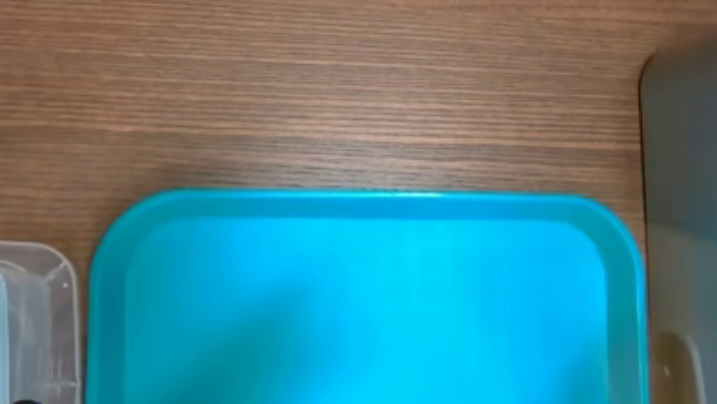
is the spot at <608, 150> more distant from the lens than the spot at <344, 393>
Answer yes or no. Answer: Yes
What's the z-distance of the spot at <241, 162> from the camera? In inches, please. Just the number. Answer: 12.7
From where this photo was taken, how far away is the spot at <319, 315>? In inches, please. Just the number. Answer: 12.5
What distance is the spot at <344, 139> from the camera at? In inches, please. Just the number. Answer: 13.2
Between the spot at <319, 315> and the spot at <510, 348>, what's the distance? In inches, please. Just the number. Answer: 4.4
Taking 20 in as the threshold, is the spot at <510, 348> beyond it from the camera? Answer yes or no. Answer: No
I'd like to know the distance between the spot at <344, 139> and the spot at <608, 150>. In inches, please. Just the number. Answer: 6.4
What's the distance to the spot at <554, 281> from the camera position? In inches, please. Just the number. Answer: 13.6
